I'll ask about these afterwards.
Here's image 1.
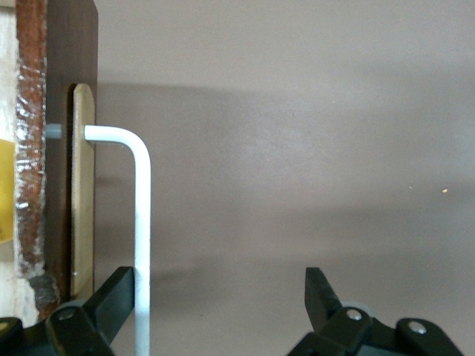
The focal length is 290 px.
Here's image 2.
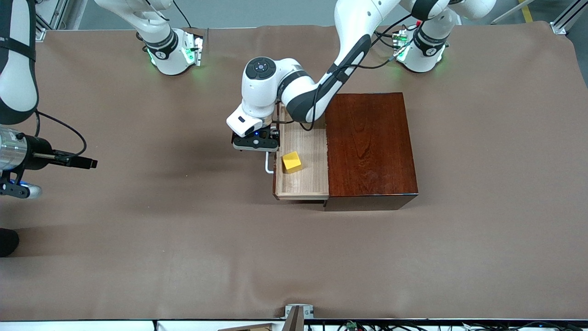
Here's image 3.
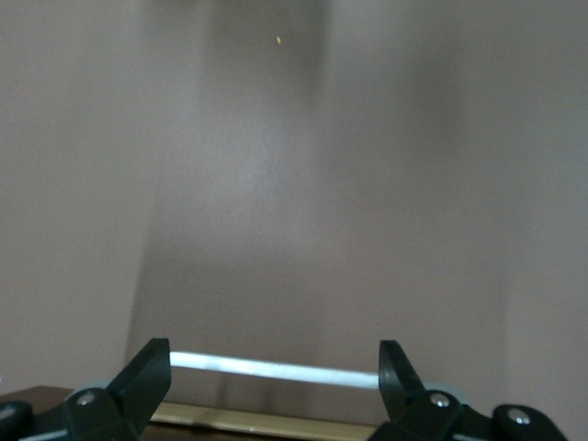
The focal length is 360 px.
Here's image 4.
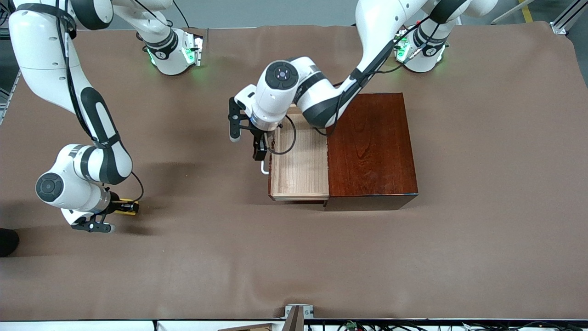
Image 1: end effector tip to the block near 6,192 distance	119 mm
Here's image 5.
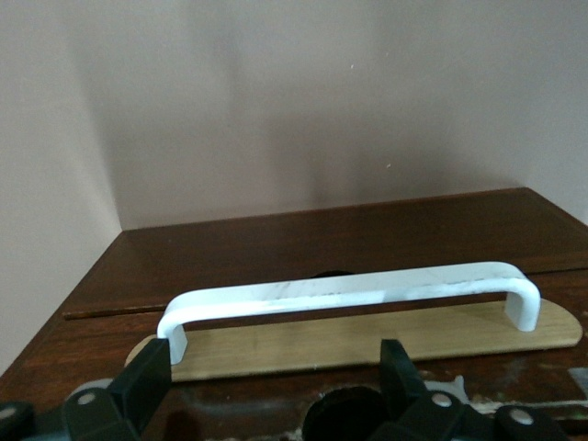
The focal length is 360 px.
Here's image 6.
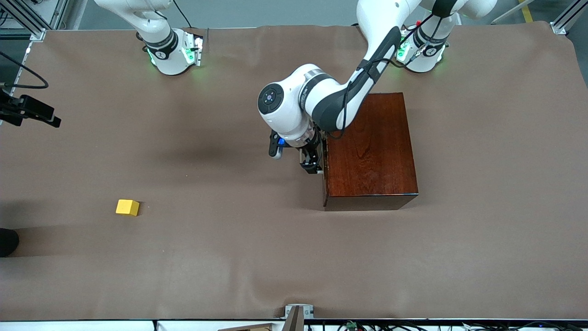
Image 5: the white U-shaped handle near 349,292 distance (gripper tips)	49 mm
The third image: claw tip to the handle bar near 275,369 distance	168 mm
